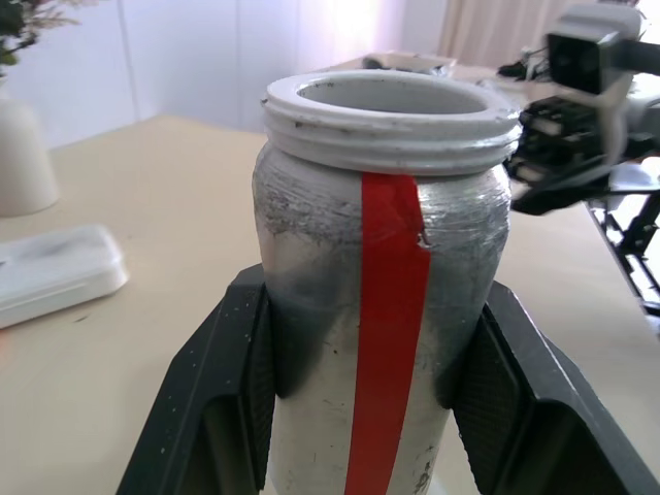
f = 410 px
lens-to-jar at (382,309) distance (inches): 2.4
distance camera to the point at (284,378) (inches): 3.1
